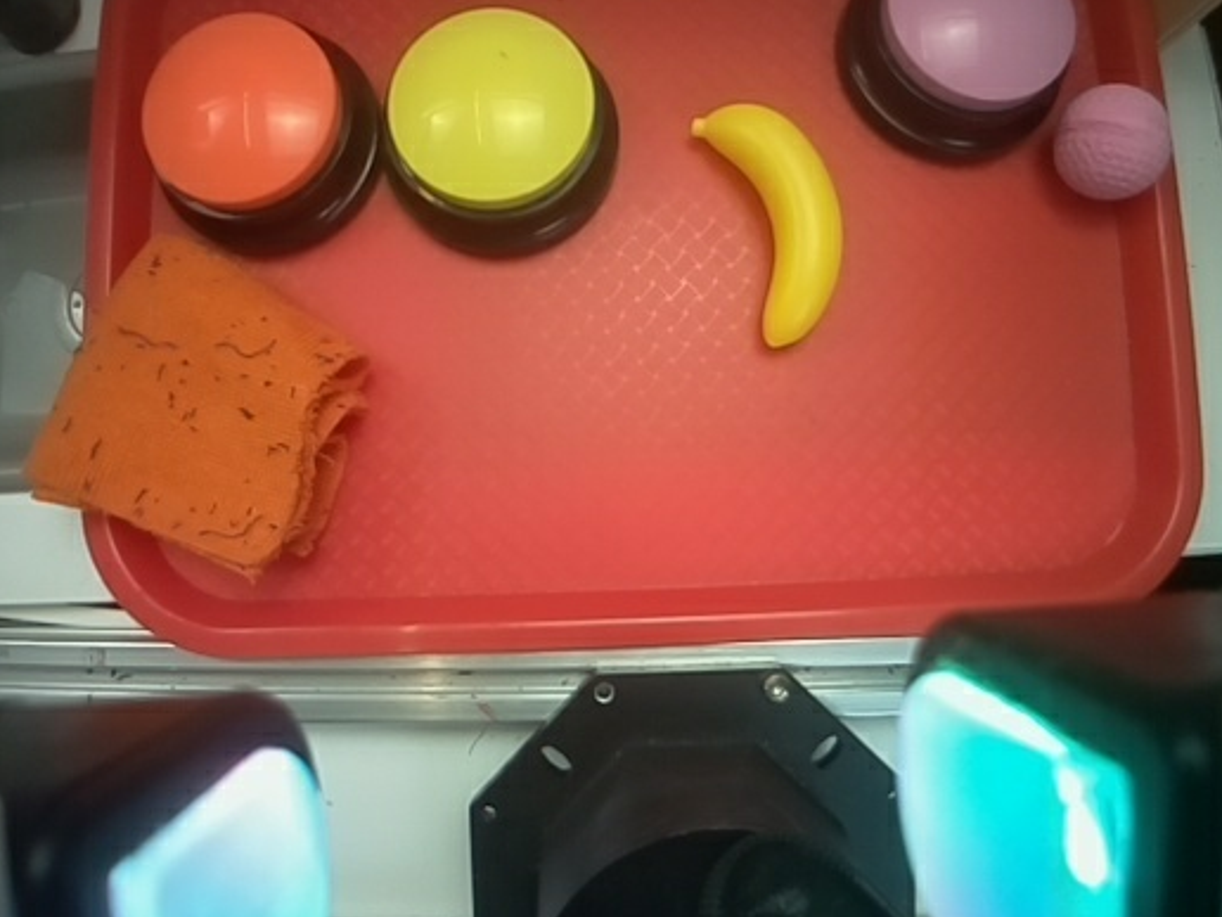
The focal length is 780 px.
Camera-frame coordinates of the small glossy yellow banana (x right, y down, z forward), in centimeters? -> 5.6, -8.4, 27.0
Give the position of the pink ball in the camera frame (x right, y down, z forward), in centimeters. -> 17.0, -11.0, 26.1
